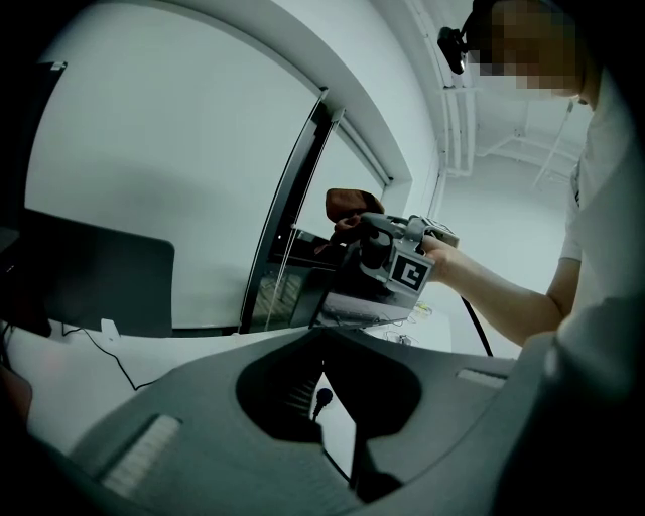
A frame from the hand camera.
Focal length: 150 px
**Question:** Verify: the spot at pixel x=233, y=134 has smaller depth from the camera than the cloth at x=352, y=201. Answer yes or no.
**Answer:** No

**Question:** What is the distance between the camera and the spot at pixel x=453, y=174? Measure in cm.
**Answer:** Roughly 174.0 cm from the viewpoint.

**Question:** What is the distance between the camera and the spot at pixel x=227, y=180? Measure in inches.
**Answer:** About 16.1 in.

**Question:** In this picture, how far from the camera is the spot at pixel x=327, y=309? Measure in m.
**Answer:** The depth is 0.399 m.

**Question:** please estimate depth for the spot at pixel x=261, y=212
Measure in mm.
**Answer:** Close to 528 mm.

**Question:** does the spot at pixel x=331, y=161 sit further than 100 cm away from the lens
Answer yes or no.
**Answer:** No

